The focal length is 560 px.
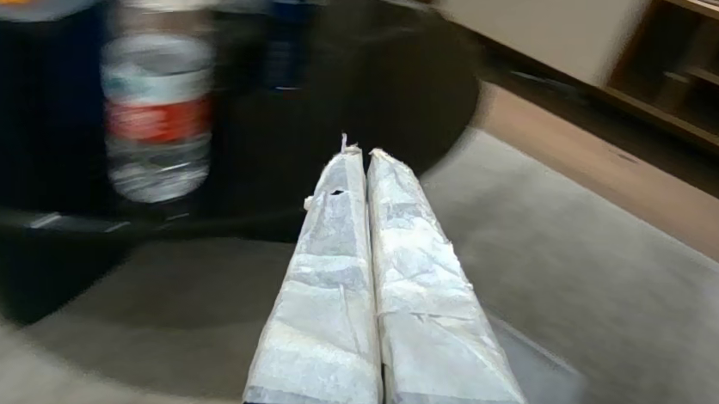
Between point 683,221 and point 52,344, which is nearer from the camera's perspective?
point 52,344

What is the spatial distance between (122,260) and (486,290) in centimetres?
66.8

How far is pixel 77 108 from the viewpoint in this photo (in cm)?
52.5

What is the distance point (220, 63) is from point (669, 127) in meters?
1.587

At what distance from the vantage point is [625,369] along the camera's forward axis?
1.019 m

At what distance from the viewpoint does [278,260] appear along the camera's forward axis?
1.019 m

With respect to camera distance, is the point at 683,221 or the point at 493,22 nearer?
the point at 683,221

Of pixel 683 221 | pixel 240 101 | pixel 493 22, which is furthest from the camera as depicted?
pixel 493 22

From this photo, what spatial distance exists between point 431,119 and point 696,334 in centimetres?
80.8

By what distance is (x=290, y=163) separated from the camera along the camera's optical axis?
1.742ft

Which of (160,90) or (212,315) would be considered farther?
(212,315)

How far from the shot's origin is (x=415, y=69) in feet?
2.521

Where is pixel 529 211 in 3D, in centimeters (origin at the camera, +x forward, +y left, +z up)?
(132.1, -38.6, -2.3)

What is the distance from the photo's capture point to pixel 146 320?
0.859 m

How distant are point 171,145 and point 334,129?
222 mm

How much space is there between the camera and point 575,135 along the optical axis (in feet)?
5.433

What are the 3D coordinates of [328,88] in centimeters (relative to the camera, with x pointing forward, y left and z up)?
(67.7, 3.9, 13.7)

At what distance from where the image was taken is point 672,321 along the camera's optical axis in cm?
114.4

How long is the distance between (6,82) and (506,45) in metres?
1.589

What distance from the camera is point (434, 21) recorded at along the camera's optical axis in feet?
2.951

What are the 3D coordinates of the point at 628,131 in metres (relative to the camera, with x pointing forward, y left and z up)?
(1.735, -0.797, 0.212)

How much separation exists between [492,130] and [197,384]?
1.099 m

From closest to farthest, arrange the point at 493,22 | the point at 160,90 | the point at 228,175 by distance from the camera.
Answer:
the point at 160,90
the point at 228,175
the point at 493,22
